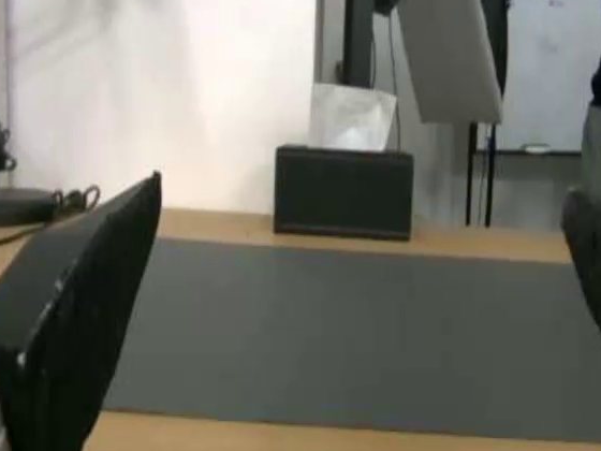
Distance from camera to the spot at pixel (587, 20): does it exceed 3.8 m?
No

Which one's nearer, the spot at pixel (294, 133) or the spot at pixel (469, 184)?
The spot at pixel (294, 133)

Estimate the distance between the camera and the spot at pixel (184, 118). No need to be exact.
Approximately 0.9 m

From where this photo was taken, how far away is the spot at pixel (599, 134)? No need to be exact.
Approximately 1.3 m

